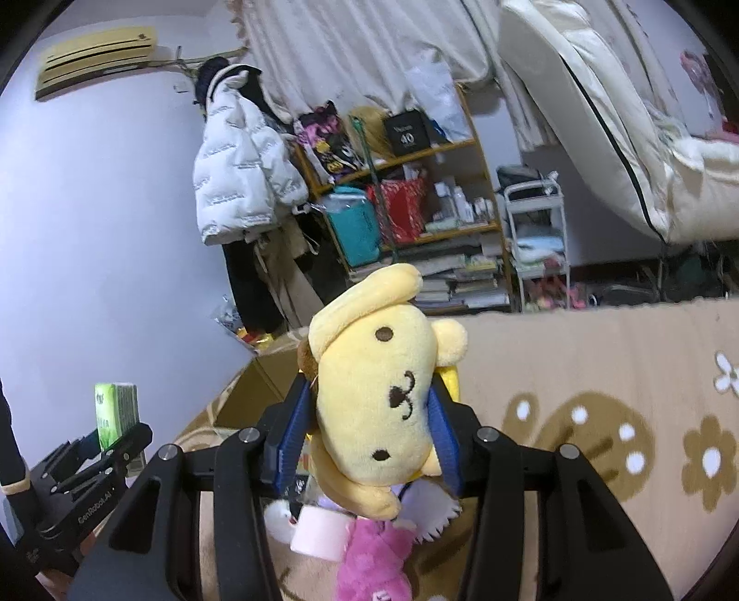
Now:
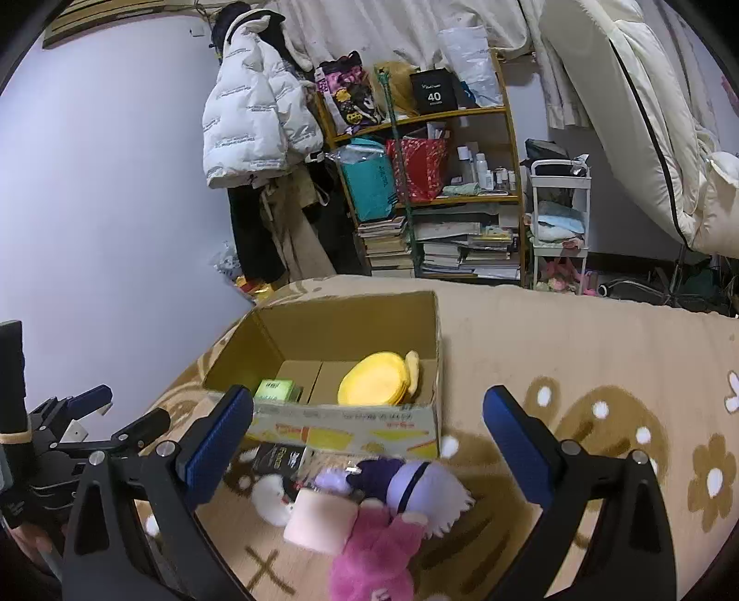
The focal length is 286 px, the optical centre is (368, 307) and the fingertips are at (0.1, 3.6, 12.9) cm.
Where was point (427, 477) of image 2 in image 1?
[413, 489]
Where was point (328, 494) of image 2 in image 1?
[328, 510]
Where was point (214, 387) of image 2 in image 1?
[227, 426]
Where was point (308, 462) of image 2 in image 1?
[312, 487]
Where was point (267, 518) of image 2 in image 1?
[276, 536]
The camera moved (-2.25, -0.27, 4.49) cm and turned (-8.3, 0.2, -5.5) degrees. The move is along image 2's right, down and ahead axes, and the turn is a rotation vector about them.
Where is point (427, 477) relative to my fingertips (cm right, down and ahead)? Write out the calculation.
In image 1: (413, 489)
Lens distortion: too large to triangulate
Depth by eye: about 20.4 cm
Right of the camera: about 4.9 cm
Down from the camera: about 14.2 cm
Offset = (right, down, depth) - fingertips = (4.9, 14.2, 20.4) - (0.1, 3.6, 12.9) = (4.8, 10.6, 7.5) cm
Would closing now pinch that exact spot? no
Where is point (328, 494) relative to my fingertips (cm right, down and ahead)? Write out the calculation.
In image 1: (328, 510)
Lens distortion: too large to triangulate
Depth by eye: about 19.1 cm
Right of the camera: about -3.2 cm
Down from the camera: about 15.0 cm
Offset = (right, down, depth) - fingertips = (-3.2, 15.0, 19.1) - (0.1, 3.6, 12.9) = (-3.3, 11.4, 6.2) cm
Would closing now pinch that exact spot? no
